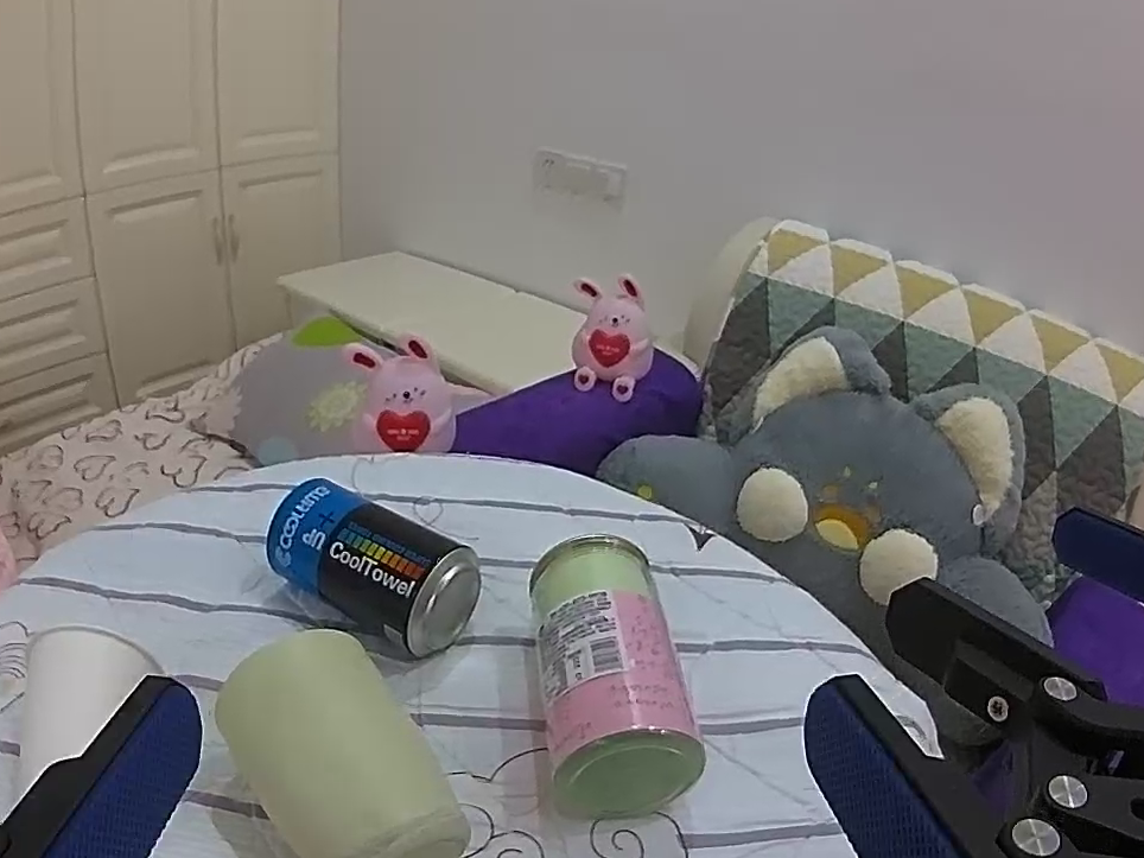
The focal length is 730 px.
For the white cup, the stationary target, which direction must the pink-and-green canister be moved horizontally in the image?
left
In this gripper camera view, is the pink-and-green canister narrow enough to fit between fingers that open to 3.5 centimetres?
no
